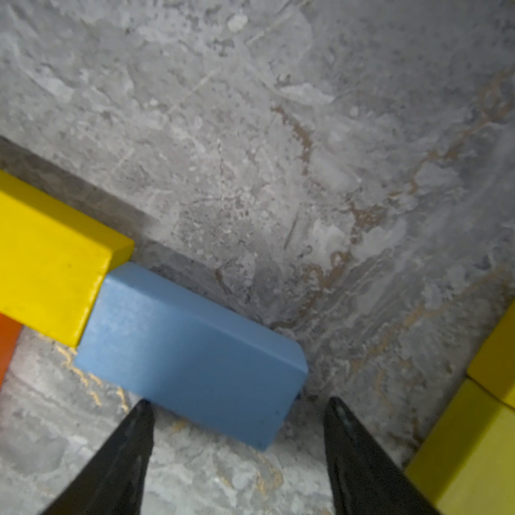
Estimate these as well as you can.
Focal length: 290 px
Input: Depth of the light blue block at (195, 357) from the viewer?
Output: Roughly 7.9 centimeters
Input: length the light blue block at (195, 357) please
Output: Roughly 6.0 centimeters
